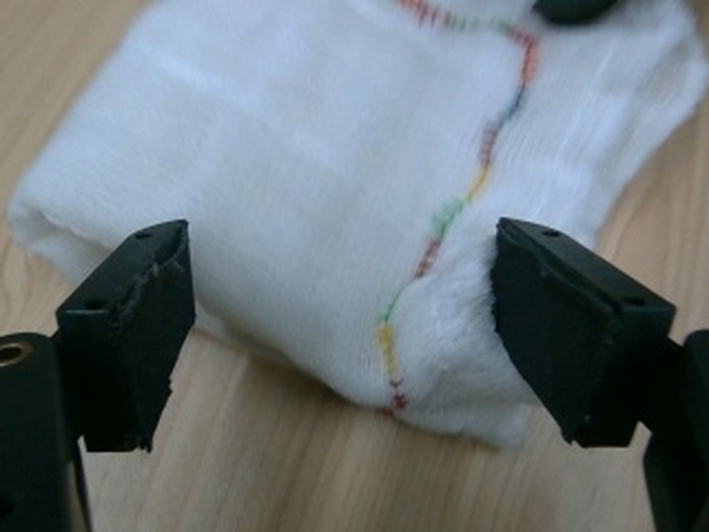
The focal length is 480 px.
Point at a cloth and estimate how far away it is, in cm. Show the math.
Location: (340, 127)
Edge pixels: (129, 34), (595, 235)
Size in the image = sqrt((595 - 129)^2 + (235 - 34)^2) = 508 px
Physical size: about 12.2 cm
Depth = focal length * physical size / size in the image = 480 * 12.2 / 508 = 11.5 cm
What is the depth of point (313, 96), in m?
0.119
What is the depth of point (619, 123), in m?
0.113
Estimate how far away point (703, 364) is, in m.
0.062
